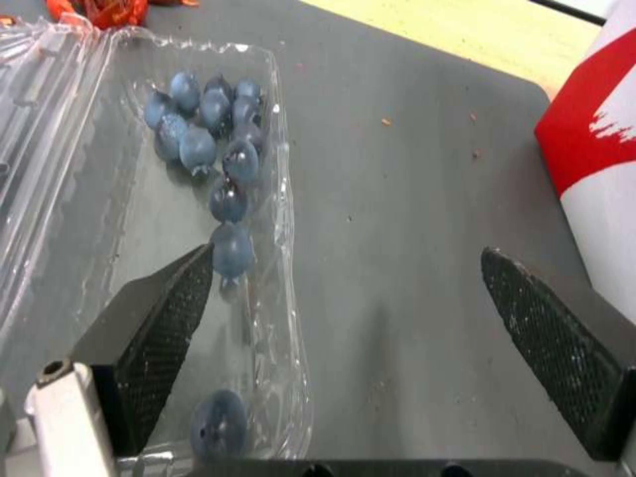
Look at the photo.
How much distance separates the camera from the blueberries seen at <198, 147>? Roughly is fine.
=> about 176 mm
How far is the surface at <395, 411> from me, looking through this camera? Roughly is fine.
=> about 145 mm
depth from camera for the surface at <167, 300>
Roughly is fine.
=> about 87 mm
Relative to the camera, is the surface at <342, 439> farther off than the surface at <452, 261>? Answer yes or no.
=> no
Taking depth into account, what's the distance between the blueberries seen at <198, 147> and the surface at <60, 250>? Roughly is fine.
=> about 76 mm
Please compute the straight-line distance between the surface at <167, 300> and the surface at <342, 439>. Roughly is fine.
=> about 87 mm
